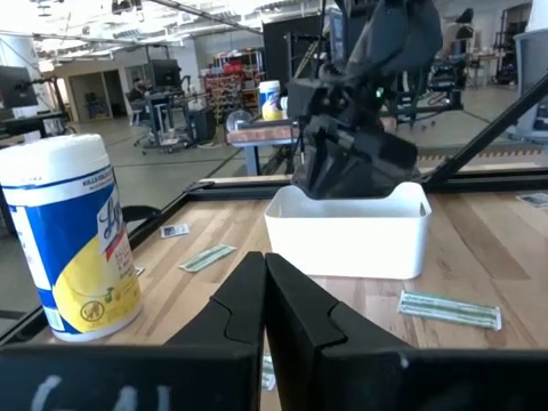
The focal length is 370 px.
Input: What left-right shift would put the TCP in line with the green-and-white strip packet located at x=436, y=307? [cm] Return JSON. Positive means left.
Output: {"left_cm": -19}
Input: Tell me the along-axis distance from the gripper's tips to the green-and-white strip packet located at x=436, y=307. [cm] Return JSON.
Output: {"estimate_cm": 22}
